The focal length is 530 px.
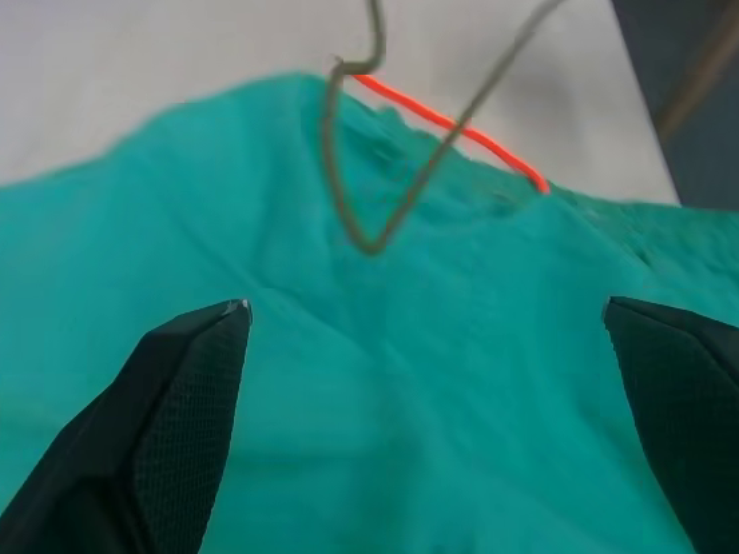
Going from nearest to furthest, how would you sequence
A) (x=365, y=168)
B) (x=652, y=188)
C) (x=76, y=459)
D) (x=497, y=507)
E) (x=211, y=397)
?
(x=76, y=459)
(x=211, y=397)
(x=497, y=507)
(x=365, y=168)
(x=652, y=188)

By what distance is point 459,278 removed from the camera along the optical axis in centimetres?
22.4

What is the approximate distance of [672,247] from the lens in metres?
0.291

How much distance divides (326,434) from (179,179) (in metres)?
0.131

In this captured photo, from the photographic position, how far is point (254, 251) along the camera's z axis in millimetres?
228

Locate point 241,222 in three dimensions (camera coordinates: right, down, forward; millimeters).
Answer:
(-56, -24, 234)

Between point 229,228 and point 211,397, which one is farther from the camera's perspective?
point 229,228

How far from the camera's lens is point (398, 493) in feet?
0.601

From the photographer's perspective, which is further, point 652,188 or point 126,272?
point 652,188

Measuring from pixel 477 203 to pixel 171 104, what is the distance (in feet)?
0.580

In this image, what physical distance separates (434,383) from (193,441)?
0.478ft

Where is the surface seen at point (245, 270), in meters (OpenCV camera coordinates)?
(-0.052, -0.003, 0.223)

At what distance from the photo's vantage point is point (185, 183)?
238 mm

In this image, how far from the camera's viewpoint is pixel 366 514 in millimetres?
178

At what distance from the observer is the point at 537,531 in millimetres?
187

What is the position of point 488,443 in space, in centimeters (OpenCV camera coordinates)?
(4.6, 6.4, 20.2)

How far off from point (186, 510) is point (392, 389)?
0.449 feet

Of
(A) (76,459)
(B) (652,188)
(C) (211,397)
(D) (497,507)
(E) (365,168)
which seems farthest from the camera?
(B) (652,188)

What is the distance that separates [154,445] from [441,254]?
174 mm

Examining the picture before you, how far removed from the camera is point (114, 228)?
220 millimetres

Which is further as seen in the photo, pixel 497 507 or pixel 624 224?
pixel 624 224

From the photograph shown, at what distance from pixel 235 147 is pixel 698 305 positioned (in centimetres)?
23.7

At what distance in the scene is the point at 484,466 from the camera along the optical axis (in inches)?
7.73
